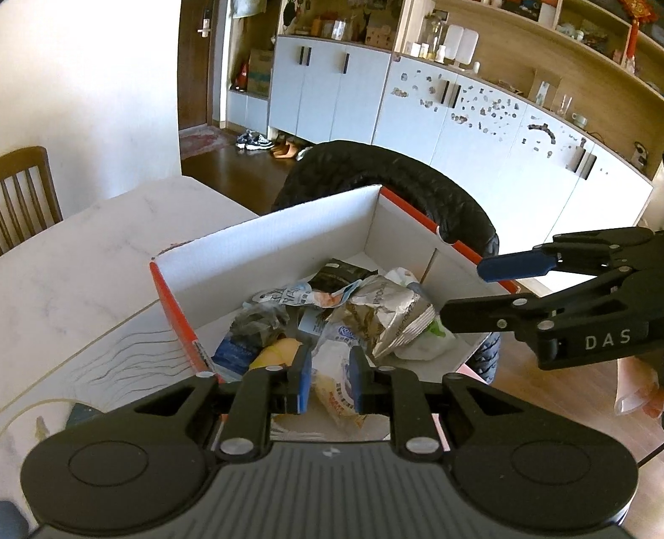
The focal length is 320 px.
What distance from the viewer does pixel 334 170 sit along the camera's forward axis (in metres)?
0.69

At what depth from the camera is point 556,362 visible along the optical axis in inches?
3.45

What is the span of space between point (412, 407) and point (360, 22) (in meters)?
2.52

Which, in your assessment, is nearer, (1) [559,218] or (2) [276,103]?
(1) [559,218]

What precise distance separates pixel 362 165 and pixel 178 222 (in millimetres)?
402

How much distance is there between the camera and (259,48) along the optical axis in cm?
219.8

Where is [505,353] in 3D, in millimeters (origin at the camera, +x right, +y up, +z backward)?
(831, -395, -1307)

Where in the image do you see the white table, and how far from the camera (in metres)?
(80, 258), 0.350 metres

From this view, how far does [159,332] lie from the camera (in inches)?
11.92

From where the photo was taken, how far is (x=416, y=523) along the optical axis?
0.120ft

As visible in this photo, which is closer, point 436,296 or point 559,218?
point 436,296

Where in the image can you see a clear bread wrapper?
[333, 376]

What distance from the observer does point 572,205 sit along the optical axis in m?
1.30

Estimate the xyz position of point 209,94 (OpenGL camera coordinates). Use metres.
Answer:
(-1.198, 1.734, -2.596)

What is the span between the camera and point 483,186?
1.61 meters

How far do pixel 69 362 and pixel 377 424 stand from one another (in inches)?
13.12

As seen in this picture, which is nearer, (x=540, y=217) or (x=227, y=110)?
(x=540, y=217)

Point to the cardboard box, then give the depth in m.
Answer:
(291,232), 0.328 m

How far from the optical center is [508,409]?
0.07 meters

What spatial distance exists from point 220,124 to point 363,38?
1648 millimetres
